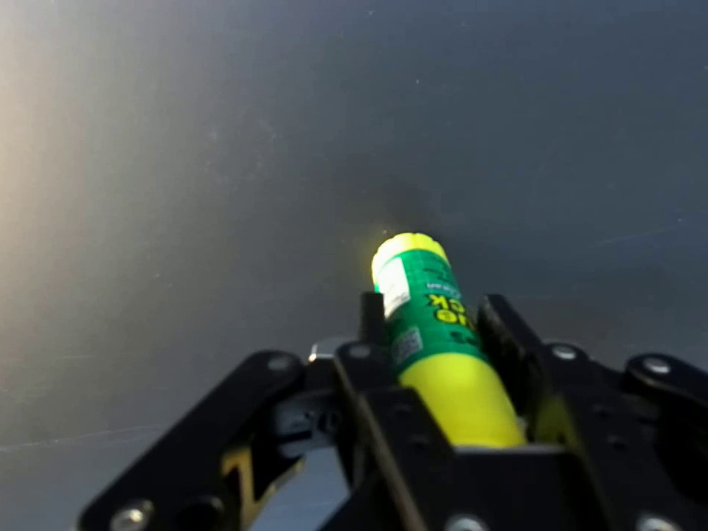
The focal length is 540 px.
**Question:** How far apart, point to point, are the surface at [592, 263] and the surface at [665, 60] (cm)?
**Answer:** 8.2 centimeters.

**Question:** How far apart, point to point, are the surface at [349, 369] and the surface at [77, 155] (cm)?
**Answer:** 14.4 centimeters.

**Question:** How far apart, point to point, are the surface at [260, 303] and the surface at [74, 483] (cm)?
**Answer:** 14.0 centimeters.

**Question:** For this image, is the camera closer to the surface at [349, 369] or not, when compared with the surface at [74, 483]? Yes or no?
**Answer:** Yes.

